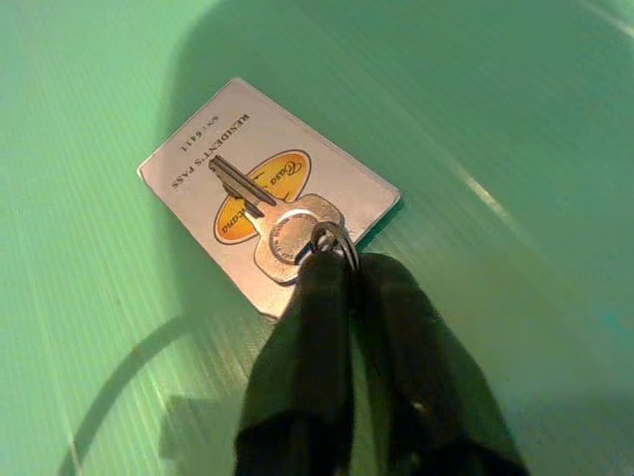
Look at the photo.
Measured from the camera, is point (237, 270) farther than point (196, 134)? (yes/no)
No
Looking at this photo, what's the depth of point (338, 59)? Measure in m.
0.135 meters
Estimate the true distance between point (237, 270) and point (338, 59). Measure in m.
0.078 meters
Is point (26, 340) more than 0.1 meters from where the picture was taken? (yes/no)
Yes
